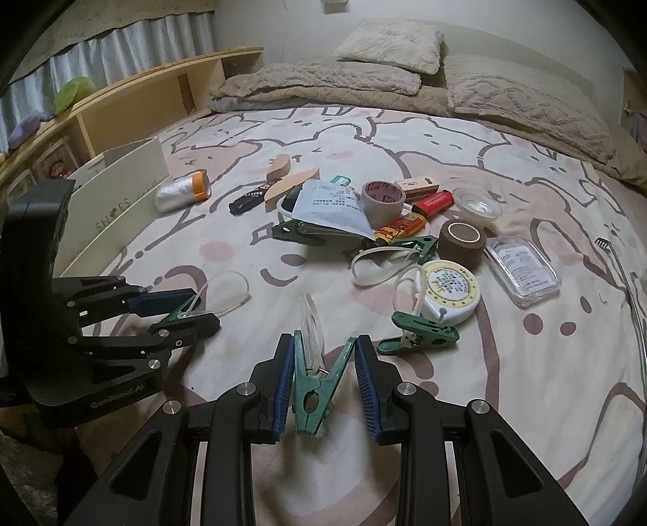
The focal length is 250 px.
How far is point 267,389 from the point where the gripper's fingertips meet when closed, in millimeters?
54

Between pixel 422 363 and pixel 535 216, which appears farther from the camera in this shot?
pixel 535 216

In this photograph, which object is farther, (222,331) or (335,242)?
(335,242)

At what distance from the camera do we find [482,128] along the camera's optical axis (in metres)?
0.453

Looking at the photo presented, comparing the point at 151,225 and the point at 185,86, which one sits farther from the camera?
the point at 185,86

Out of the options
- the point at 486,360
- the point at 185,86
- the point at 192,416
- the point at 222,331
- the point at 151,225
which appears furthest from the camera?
the point at 185,86

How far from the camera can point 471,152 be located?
0.372m

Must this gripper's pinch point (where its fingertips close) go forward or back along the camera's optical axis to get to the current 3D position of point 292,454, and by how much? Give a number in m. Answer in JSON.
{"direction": "back", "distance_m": 0.022}

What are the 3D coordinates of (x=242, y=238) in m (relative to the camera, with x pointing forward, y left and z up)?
(0.243, 0.085, 0.041)

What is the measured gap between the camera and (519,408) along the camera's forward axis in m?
0.103

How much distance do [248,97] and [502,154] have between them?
87.6 centimetres

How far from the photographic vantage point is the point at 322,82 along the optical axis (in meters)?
0.653

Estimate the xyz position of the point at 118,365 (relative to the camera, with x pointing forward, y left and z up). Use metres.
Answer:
(0.089, 0.106, -0.044)

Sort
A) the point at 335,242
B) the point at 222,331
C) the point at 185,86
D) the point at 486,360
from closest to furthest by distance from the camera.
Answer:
the point at 486,360 < the point at 222,331 < the point at 335,242 < the point at 185,86

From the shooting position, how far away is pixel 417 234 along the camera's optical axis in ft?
0.725

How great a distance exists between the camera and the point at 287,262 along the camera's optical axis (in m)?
0.210

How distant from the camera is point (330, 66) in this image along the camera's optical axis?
0.651 m

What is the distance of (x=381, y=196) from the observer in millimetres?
229

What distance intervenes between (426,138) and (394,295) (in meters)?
0.417

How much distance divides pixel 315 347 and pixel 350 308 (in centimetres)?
4.2

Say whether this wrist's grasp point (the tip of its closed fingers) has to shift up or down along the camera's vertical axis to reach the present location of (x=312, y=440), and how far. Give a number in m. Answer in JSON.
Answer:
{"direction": "down", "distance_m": 0.049}

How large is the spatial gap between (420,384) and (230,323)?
0.135m

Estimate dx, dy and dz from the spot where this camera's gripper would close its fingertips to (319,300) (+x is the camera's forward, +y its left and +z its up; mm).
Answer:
(50, 6, 21)

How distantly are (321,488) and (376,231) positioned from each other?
0.191m

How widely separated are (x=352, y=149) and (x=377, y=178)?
0.393 feet

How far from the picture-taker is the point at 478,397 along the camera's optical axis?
0.116 meters

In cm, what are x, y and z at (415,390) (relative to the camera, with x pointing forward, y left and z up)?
(7.6, -3.1, -3.8)
